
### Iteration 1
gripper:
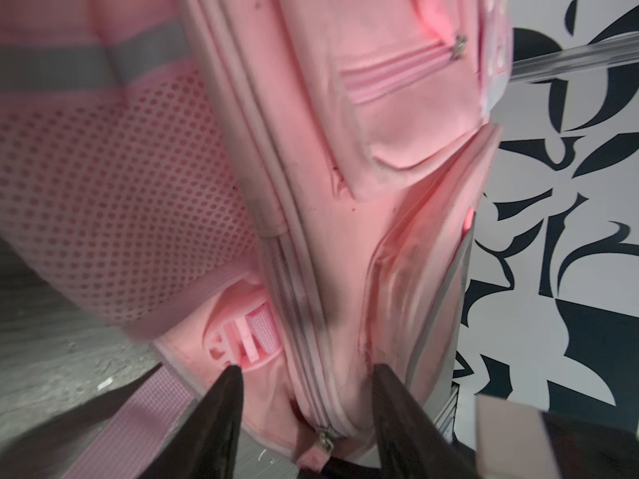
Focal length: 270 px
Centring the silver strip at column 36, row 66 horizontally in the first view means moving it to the right.
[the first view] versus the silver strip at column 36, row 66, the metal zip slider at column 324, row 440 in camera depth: farther

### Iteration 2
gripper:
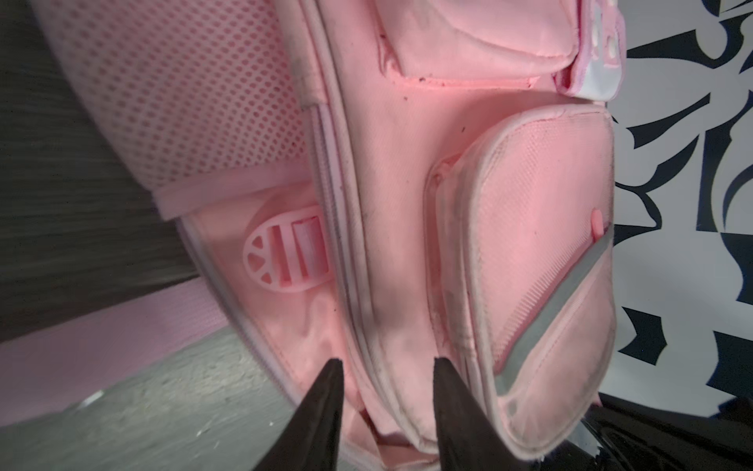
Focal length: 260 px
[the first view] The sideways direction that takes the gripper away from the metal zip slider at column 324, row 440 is left.
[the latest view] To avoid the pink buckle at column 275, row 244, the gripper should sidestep right.
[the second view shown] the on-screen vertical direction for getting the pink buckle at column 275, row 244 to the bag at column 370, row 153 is up
